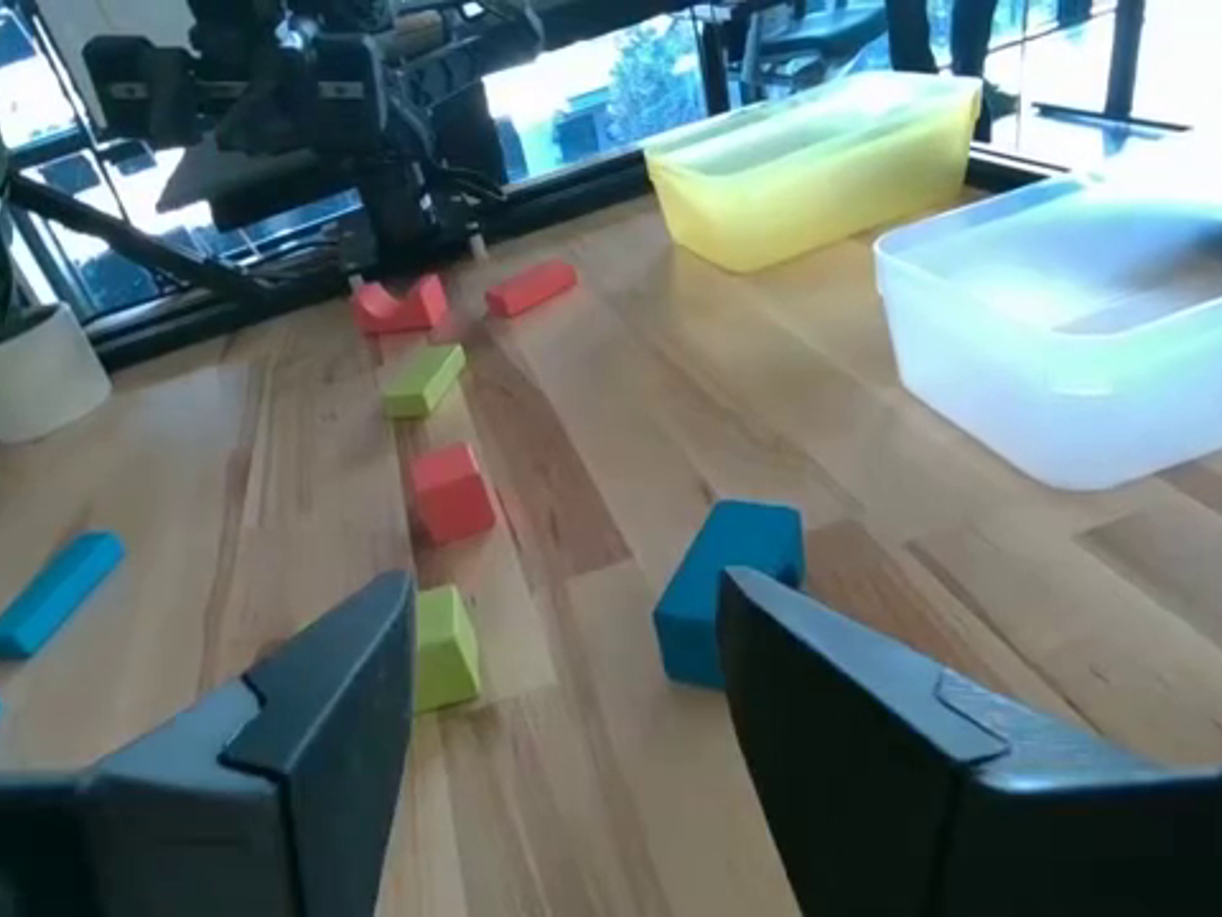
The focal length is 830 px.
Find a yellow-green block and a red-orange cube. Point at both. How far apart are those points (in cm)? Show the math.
Yellow-green block: pixel (449, 658), depth ≈ 28.2 cm
Red-orange cube: pixel (449, 485), depth ≈ 36.2 cm
Difference across the image ≈ 5.7 cm
Depth difference = 36.2 - 28.2 = 8.0 cm
Distance = √(difference across the image² + depth difference²) = √(5.7² + 8.0²) = 9.8 cm
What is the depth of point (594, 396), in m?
0.451
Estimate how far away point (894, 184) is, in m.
0.522
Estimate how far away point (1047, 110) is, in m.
3.101
